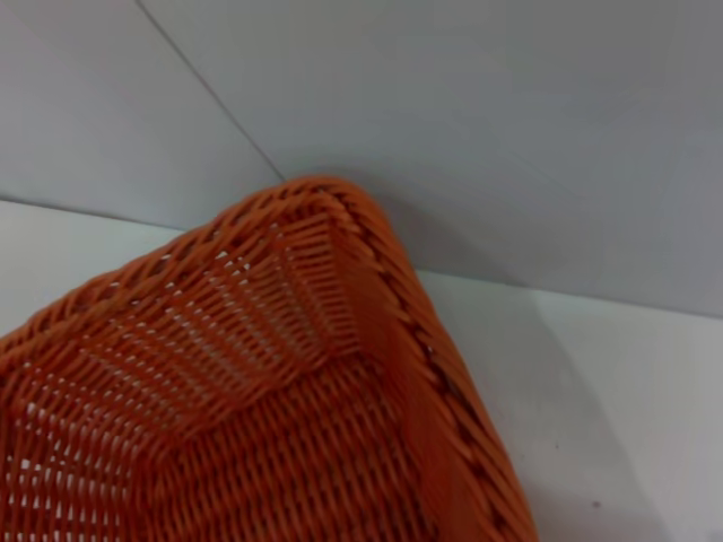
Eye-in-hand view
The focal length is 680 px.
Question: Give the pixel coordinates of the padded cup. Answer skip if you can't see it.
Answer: skip

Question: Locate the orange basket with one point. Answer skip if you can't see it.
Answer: (x=282, y=374)

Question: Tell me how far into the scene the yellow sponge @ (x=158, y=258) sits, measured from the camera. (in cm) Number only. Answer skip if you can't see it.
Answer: skip

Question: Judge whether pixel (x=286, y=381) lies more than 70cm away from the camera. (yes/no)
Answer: no

